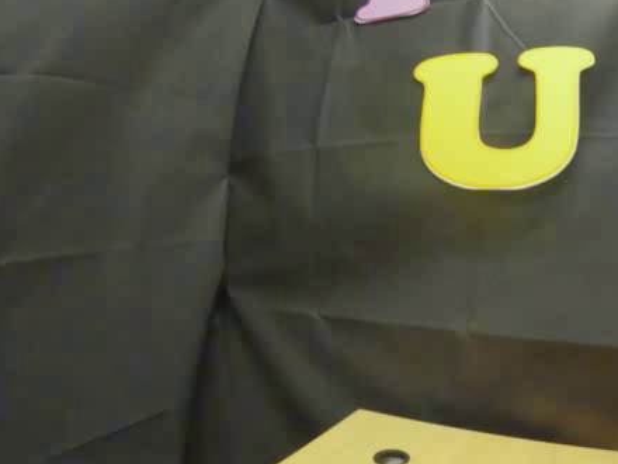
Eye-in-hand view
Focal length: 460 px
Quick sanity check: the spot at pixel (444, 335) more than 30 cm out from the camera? Yep
